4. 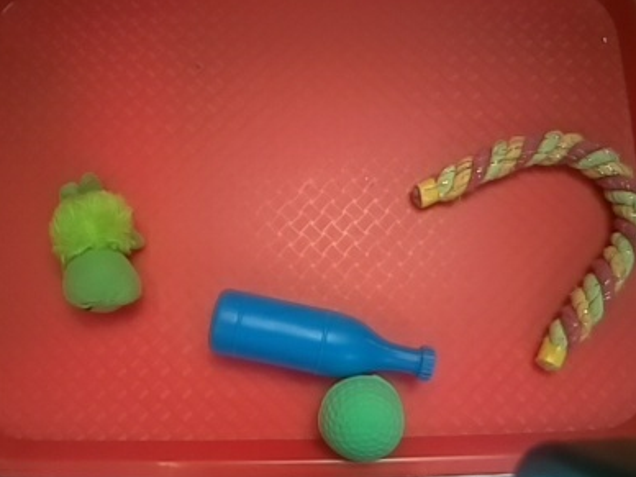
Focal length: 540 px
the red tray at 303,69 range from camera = 30 centimeters
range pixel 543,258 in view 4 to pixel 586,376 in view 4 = 7 centimeters
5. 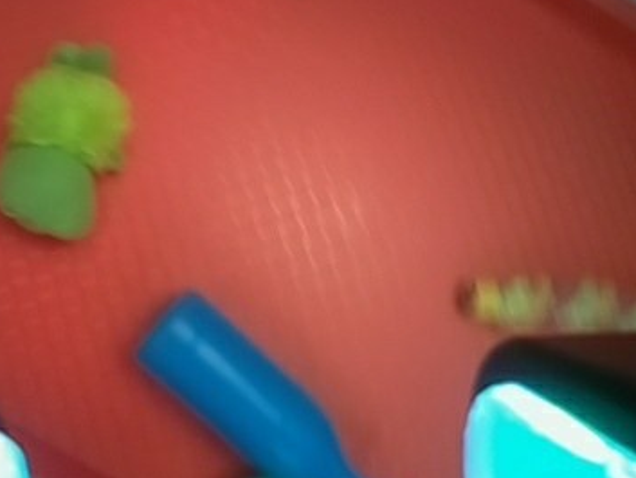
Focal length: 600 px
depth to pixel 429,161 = 25 centimeters
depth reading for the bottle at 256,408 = 20 centimeters
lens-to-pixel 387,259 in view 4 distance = 28 centimeters
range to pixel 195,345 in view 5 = 20 centimeters
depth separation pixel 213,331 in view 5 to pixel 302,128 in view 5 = 4 centimeters
